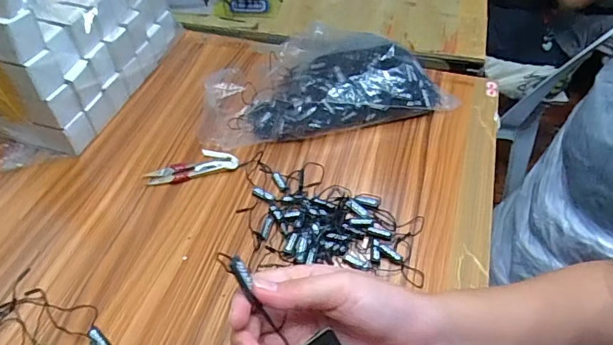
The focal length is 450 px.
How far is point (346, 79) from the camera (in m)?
0.552
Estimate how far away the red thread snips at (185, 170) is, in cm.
53.7
